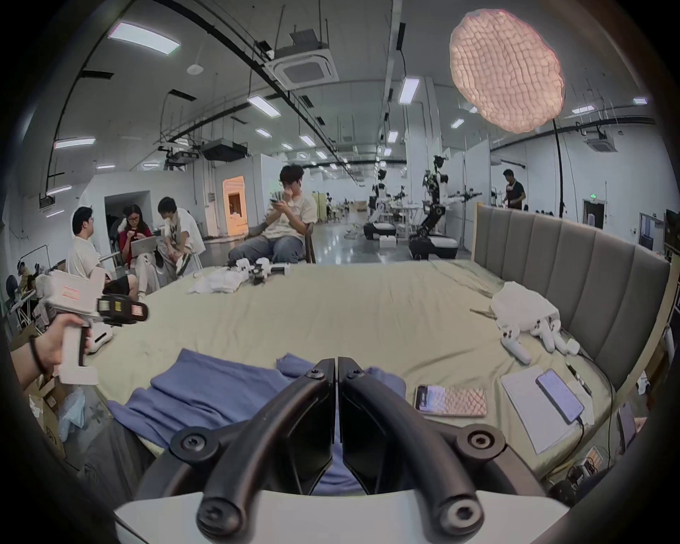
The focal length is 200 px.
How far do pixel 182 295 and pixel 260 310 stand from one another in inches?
22.38

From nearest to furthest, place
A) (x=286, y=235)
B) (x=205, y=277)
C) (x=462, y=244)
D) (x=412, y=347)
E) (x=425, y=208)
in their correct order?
(x=412, y=347)
(x=205, y=277)
(x=286, y=235)
(x=425, y=208)
(x=462, y=244)

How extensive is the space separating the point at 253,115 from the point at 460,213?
7.458m

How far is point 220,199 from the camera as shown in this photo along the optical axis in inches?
267.47

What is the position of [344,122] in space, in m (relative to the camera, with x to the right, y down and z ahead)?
(0.150, -5.939, 6.562)

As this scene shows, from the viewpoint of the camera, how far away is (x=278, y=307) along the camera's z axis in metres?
0.733

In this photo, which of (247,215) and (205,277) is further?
(247,215)

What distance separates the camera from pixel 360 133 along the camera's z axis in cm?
679.6

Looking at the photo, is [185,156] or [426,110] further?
[185,156]

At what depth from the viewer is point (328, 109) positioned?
6042 mm

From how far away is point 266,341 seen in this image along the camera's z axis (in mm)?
538

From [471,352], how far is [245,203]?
822.2cm

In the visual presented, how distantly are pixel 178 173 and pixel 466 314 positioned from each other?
9.141 meters

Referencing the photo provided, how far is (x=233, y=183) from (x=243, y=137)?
75.27 inches

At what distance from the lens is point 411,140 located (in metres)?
5.088

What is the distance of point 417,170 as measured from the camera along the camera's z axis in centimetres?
527.3

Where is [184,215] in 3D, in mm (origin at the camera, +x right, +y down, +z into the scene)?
(-1845, -681, 1863)

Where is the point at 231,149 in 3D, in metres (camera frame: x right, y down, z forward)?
(-3.876, -4.367, 5.633)

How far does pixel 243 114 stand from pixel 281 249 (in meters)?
7.398

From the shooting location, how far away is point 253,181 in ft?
21.981

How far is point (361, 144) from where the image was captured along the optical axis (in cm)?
702.8

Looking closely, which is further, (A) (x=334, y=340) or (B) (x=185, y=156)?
(B) (x=185, y=156)

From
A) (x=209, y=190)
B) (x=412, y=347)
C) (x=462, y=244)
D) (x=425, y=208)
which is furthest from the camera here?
(x=209, y=190)
